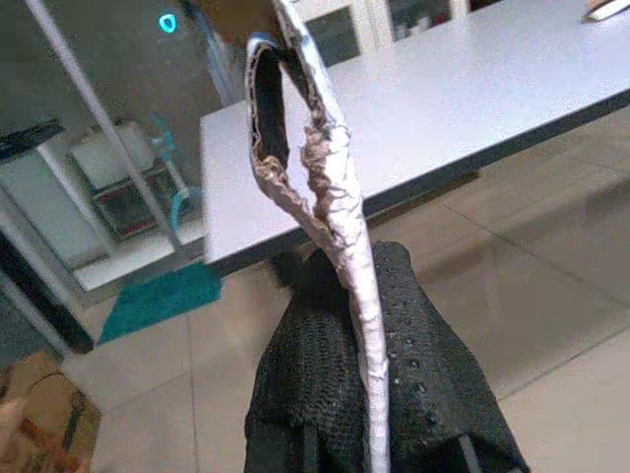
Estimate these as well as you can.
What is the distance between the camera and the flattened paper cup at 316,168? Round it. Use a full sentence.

The flattened paper cup at 316,168 lies at roughly 0.06 m from the camera.

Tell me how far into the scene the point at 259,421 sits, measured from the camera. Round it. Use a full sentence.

From the look of it, the point at 259,421 is 0.06 m from the camera.

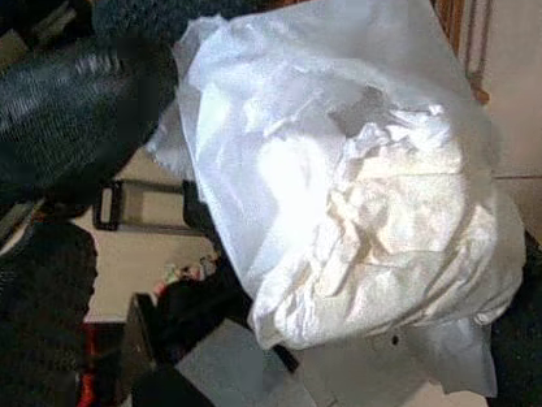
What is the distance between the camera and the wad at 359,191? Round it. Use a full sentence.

The wad at 359,191 lies at roughly 0.07 m from the camera.

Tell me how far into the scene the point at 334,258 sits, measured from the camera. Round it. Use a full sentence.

From the look of it, the point at 334,258 is 0.07 m from the camera.

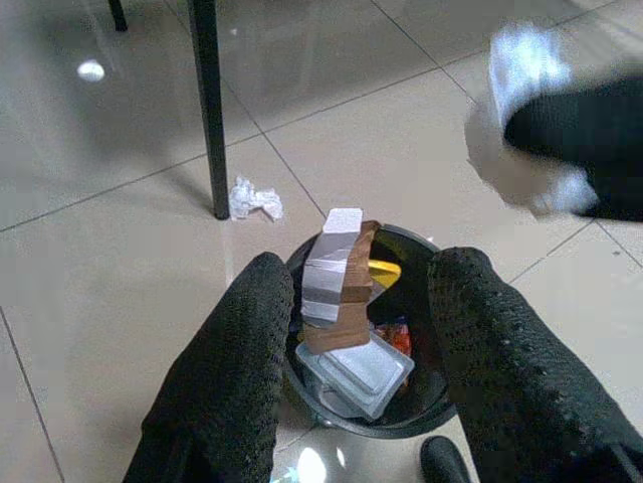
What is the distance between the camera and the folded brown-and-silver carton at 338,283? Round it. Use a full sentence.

The folded brown-and-silver carton at 338,283 lies at roughly 0.51 m from the camera.

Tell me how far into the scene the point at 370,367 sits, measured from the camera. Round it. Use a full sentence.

From the look of it, the point at 370,367 is 0.58 m from the camera.

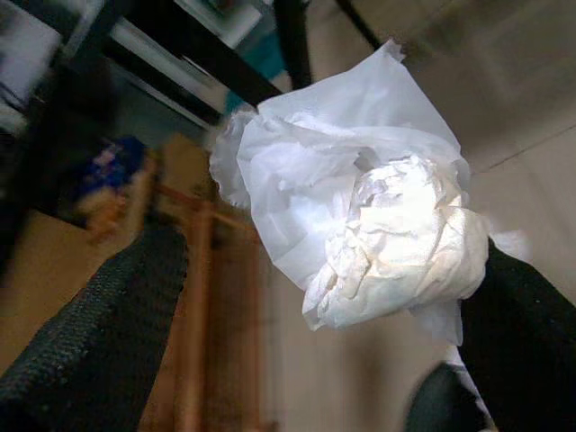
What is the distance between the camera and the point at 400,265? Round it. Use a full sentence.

The point at 400,265 lies at roughly 0.07 m from the camera.

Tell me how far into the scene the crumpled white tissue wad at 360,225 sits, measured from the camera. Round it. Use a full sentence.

From the look of it, the crumpled white tissue wad at 360,225 is 0.08 m from the camera.

